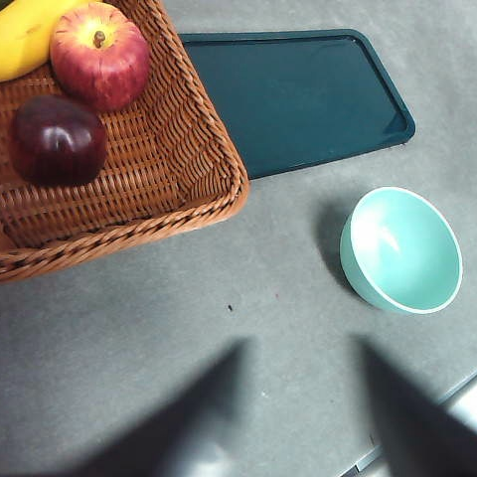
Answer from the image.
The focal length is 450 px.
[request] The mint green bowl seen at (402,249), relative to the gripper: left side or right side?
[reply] I'm going with right.
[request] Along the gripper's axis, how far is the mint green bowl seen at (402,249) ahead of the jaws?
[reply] Still 33.0cm.
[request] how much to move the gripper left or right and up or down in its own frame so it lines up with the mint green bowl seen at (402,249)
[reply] Shift 10.3cm to the right and 10.3cm down.
